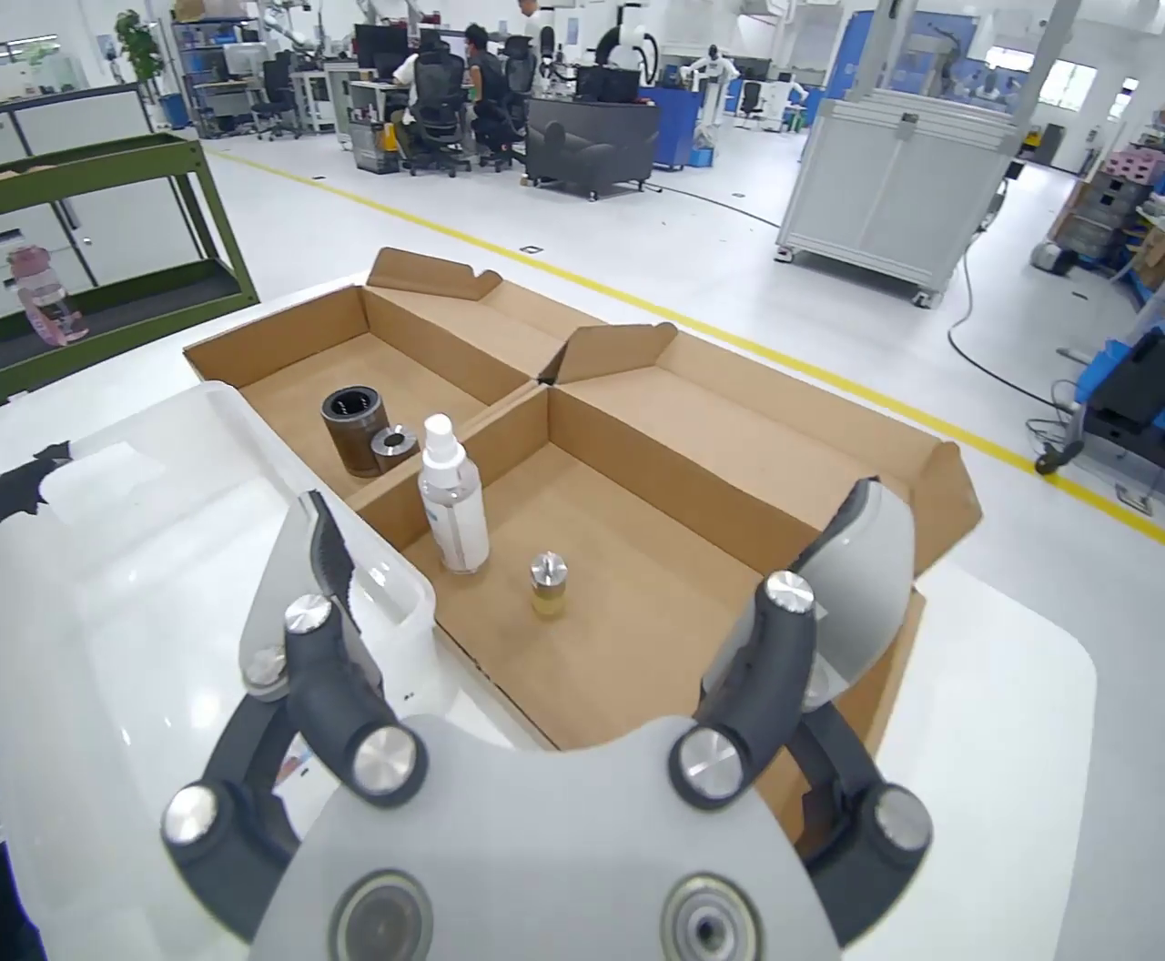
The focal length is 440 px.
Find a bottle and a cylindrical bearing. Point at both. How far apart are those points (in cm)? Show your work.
Bottle: at (450, 481), depth ~ 27.3 cm
Cylindrical bearing: at (353, 411), depth ~ 39.9 cm
Gap across the image ~ 13.6 cm
Depth gap = 39.9 - 27.3 = 12.6 cm
Distance = sqrt(gap across the image**2 + depth gap**2) = sqrt(13.6**2 + 12.6**2) = 18.5 cm
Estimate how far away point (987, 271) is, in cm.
264.7
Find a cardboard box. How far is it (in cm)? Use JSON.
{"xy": [673, 465], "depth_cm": 35.7}
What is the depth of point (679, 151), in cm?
403.7
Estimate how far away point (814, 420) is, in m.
0.466
